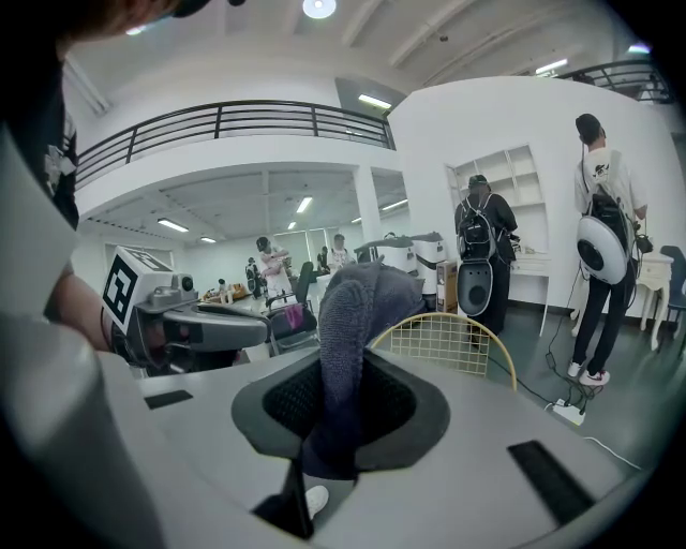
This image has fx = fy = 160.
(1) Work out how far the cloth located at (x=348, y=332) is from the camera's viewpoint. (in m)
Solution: That's 0.08 m.
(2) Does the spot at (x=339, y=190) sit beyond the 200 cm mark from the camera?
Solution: yes
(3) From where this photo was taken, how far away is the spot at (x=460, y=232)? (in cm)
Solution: The camera is 124 cm from the spot at (x=460, y=232).
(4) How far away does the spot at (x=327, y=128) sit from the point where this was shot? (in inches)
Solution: Estimated at 88 in.
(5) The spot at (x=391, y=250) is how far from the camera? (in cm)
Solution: About 175 cm.
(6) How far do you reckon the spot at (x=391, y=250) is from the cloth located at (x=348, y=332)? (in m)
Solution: Roughly 1.76 m in a straight line.
